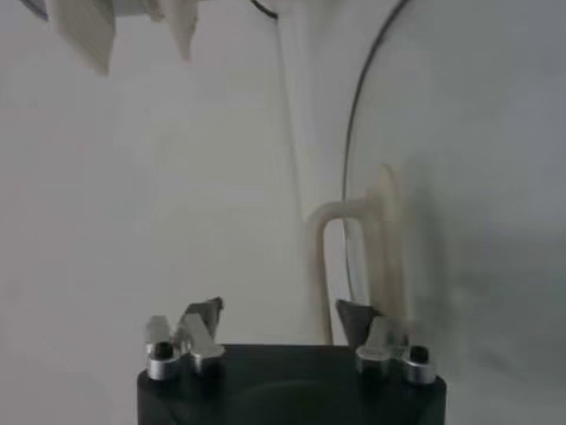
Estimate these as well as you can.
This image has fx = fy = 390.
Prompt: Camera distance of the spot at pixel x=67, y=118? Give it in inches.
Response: I'd estimate 22.3 inches.

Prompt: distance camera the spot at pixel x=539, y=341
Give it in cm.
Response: Somewhere near 15.4 centimeters.

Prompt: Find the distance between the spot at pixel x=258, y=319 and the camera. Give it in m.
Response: I'd say 0.575 meters.

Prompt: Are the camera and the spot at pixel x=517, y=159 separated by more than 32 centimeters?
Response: no

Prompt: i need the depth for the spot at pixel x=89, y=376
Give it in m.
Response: The depth is 0.540 meters.

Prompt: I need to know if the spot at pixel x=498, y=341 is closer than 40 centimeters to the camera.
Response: yes

